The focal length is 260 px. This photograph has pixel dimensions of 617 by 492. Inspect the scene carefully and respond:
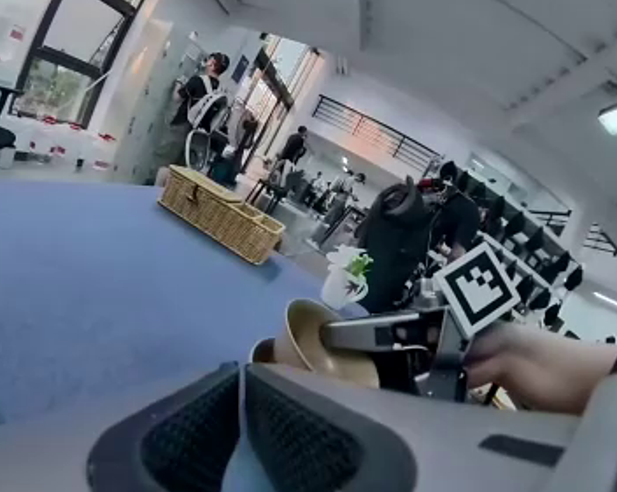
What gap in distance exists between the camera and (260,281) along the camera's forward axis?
21.20 inches

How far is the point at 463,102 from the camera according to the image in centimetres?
289.7

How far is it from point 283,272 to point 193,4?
3.714 meters

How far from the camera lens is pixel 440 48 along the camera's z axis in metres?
2.323

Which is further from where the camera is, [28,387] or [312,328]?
[312,328]

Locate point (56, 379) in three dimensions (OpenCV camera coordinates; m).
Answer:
(-0.187, 0.112, 0.135)

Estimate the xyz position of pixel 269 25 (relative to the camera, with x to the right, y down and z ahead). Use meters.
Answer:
(-0.368, -2.994, 2.911)

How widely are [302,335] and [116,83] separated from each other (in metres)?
3.343

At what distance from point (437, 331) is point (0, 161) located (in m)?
2.844

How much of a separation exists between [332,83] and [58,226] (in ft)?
16.590

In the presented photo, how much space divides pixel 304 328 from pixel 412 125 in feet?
16.185

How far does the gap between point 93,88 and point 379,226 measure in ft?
11.110

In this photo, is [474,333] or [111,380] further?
[474,333]

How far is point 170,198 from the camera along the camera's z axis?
57.0cm

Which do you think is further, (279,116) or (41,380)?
(279,116)

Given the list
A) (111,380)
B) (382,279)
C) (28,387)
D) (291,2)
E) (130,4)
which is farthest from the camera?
(291,2)

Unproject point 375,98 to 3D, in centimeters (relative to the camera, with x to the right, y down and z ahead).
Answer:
(126.6, -250.6, 430.5)

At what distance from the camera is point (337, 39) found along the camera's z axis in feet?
9.272

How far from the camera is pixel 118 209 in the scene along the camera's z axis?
436 millimetres

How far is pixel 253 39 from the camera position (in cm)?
371.5

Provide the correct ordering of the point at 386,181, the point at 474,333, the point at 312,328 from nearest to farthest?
the point at 474,333
the point at 312,328
the point at 386,181

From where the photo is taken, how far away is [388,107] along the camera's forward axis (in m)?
4.317

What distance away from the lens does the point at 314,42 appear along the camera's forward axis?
2878 mm
